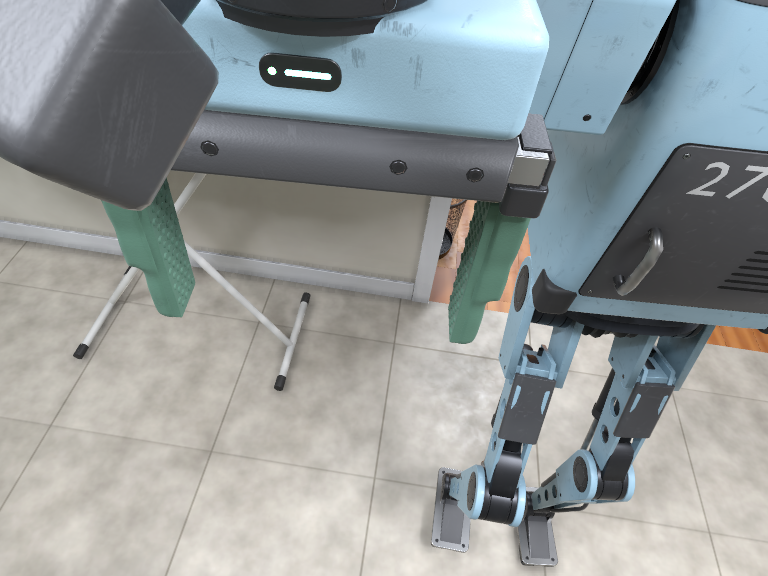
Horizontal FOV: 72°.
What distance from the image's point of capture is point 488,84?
0.122m

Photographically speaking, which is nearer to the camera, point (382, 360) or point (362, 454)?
point (362, 454)

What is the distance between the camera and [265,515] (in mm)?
1373

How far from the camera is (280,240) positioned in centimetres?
177.2

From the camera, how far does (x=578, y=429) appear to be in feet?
5.283

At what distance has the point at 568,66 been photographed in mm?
406

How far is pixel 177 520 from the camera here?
1348mm

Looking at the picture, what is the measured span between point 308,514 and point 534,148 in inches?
55.34

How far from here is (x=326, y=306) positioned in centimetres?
184.6

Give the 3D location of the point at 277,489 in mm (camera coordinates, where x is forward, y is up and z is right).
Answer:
(1419, -540, -286)

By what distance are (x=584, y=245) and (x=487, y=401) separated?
114.4cm

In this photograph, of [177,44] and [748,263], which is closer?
[177,44]

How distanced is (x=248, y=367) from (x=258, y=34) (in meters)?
1.622

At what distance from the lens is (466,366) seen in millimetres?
1728

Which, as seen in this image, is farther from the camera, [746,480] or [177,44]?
[746,480]

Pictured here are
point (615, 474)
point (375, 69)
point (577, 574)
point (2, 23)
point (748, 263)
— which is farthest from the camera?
point (577, 574)

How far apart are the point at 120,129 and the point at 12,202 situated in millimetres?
2156

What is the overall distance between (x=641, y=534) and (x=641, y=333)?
942 millimetres

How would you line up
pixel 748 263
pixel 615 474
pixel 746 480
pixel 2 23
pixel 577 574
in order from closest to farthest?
1. pixel 2 23
2. pixel 748 263
3. pixel 615 474
4. pixel 577 574
5. pixel 746 480

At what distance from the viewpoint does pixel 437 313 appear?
73.46 inches

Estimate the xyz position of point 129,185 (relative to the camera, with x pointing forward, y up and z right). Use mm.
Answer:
(67, 13, -32)

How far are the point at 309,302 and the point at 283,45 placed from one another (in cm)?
175.3

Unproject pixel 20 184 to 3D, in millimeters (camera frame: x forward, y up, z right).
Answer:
(1737, 340, -1193)
